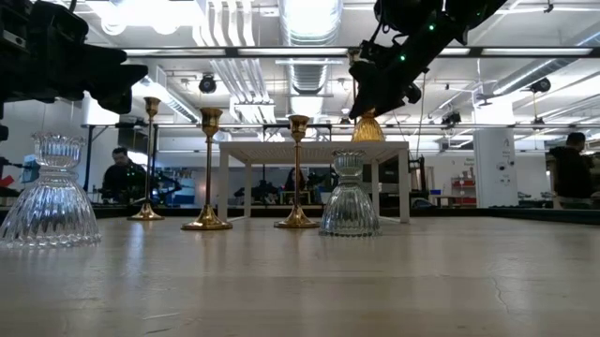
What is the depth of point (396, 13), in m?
0.497
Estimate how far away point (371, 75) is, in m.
0.470
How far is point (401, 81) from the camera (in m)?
0.514
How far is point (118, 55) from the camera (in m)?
0.347
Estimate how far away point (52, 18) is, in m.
0.363
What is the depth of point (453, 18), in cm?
48.1
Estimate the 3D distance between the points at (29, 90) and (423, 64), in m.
0.547
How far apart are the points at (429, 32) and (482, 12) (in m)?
0.083
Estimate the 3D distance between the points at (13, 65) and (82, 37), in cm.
13.0
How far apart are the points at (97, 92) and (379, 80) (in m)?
0.399
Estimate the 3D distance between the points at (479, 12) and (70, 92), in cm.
58.1
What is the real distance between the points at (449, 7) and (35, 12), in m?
0.560
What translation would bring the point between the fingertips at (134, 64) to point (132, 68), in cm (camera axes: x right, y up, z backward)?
-1.4, 0.2, -2.2
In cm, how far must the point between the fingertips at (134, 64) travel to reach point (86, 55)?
4.8
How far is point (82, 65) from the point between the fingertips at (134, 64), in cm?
5.2
